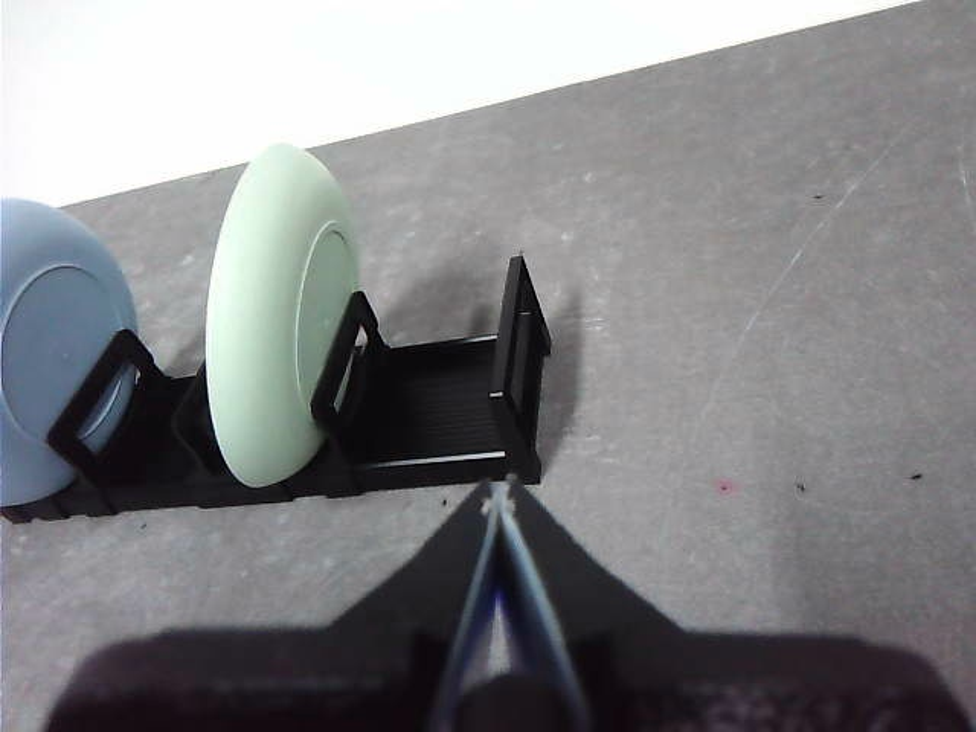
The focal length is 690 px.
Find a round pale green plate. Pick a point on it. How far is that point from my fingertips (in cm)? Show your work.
Where the fingertips would meet: at (499, 496), depth ≈ 13.4 cm
Round pale green plate: at (285, 263), depth ≈ 33.5 cm
Forward = object depth - fingertip depth = 33.5 - 13.4 = 20.1 cm
Right of the fingertips ≈ -10.4 cm
Down from the fingertips ≈ -7.5 cm
Total distance = √(forward² + right² + down²) = √(20.1² + (-10.4)² + (-7.5)²) = 23.8 cm
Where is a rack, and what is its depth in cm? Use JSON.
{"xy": [443, 412], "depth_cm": 45.3}
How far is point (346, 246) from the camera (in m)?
0.422
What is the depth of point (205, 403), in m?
0.417
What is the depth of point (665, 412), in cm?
40.8
